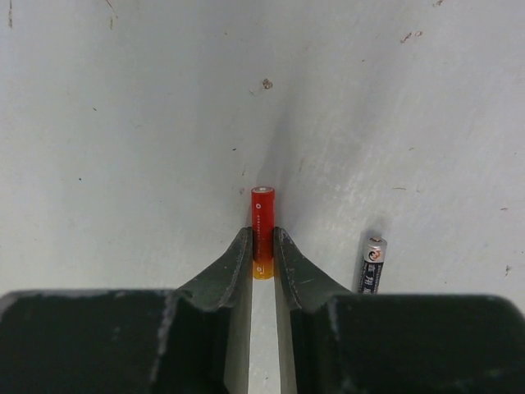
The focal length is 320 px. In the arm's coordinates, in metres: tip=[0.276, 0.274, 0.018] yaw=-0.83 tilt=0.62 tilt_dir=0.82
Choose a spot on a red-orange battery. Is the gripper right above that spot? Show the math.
Red-orange battery: at (263, 196)
Spot straight below the gripper: (263, 235)
Gap right in the picture ~ 0.001 m
Gap up in the picture ~ 0.020 m
Picture right, in the arm's axes = (cos(yaw), sin(yaw)) = (cos(-0.83), sin(-0.83)) = (0.675, -0.738)
Picture up, in the arm's axes = (-sin(yaw), cos(yaw)) = (0.738, 0.675)
Move = gap right * picture right + gap up * picture up = 0.001 * (0.675, -0.738) + 0.020 * (0.738, 0.675) = (0.015, 0.013) m
New position = tip + move = (0.276, 0.274) + (0.015, 0.013) = (0.291, 0.287) m
Length of the move = sqrt(0.015**2 + 0.013**2) = 0.01985 m
Lined up (within 0.02 m)? 0.01985 < 0.02, so yes
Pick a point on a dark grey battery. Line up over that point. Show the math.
Dark grey battery: at (374, 249)
Spot straight below the gripper: (263, 235)
Gap right in the picture ~ 0.050 m
Gap up in the picture ~ -0.004 m
Picture right, in the arm's axes = (cos(yaw), sin(yaw)) = (cos(-0.83), sin(-0.83)) = (0.675, -0.738)
Picture up, in the arm's axes = (-sin(yaw), cos(yaw)) = (0.738, 0.675)
Move = gap right * picture right + gap up * picture up = 0.050 * (0.675, -0.738) + (-0.004) * (0.738, 0.675) = (0.031, -0.040) m
New position = tip + move = (0.276, 0.274) + (0.031, -0.040) = (0.307, 0.234) m
Length of the move = sqrt(0.031**2 + (-0.040)**2) = 0.051 m
Lined up already (within 0.02 m)? 0.051 >= 0.02, so no
